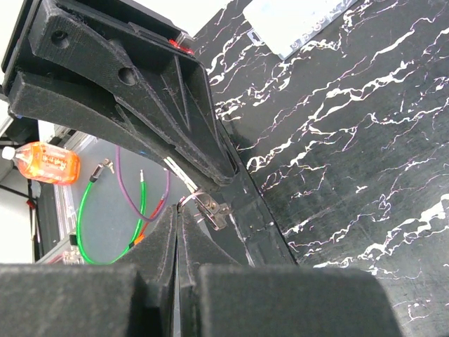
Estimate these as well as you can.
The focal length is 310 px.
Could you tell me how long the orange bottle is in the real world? 204 mm
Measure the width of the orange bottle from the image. 101 mm
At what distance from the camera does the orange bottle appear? 824 mm
